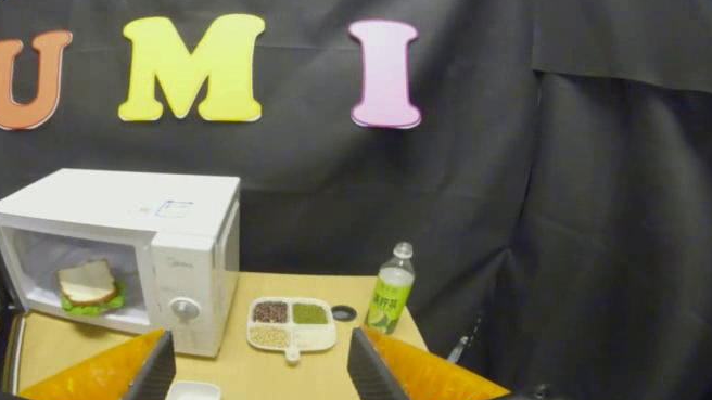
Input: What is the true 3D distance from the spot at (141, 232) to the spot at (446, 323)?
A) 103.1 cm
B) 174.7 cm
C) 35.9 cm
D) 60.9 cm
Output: A)
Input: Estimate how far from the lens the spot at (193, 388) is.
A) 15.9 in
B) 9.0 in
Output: A)
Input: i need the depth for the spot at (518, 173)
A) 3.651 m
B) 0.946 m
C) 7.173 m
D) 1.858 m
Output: B)
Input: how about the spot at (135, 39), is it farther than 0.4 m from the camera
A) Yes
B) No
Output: A)
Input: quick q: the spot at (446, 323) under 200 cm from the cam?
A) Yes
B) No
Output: A)
